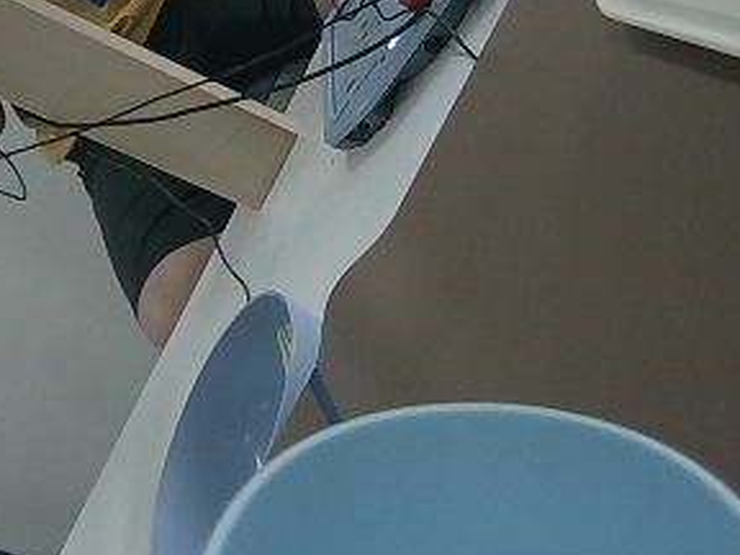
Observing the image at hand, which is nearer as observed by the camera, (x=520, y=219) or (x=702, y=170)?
(x=702, y=170)

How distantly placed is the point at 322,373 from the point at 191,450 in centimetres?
24.0

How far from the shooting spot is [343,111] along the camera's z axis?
1.030 metres

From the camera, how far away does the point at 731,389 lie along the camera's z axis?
0.362 metres

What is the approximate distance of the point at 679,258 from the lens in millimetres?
407

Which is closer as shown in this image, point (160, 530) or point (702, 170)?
point (702, 170)

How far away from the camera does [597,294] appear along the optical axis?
44.4 centimetres

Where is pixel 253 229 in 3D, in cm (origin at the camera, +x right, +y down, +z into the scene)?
(-12.0, -4.9, 123.4)

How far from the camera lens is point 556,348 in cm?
45.4

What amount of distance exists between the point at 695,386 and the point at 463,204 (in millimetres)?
215

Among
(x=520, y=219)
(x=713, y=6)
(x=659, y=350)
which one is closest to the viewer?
(x=659, y=350)

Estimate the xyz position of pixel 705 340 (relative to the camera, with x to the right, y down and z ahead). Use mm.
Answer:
(106, 20, 381)

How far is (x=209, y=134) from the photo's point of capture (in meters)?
1.203

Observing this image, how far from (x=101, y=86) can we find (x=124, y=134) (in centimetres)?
5.4

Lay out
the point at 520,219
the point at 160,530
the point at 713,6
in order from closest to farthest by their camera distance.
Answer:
the point at 713,6, the point at 520,219, the point at 160,530

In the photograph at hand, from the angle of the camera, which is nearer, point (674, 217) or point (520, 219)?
point (674, 217)

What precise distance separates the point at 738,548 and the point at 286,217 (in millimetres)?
987

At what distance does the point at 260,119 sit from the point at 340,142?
0.206 m

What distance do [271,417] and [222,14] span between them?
31.09 inches

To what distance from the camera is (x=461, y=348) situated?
52.1 centimetres

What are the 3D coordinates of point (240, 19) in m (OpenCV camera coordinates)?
(-0.161, -0.320, 1.461)

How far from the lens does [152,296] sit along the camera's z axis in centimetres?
141.0

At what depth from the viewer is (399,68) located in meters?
0.962
